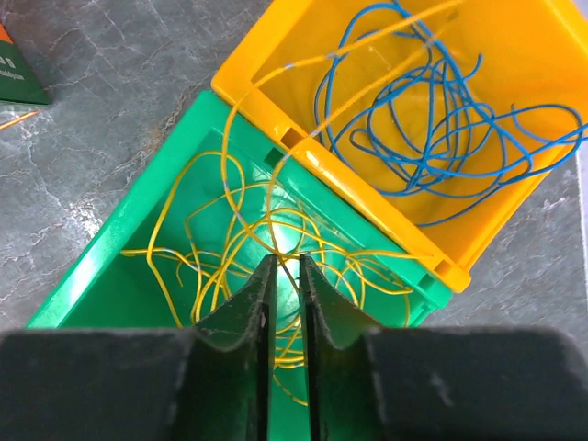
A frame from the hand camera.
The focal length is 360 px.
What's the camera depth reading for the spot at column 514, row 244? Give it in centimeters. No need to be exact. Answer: 26
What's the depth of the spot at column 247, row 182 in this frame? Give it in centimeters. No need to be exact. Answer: 21
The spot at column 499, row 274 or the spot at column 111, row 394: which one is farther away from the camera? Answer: spot at column 499, row 274
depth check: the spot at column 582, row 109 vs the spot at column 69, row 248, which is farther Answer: spot at column 69, row 248
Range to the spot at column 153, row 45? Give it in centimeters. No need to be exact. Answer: 19
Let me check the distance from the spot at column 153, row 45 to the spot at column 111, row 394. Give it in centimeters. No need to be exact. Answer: 20
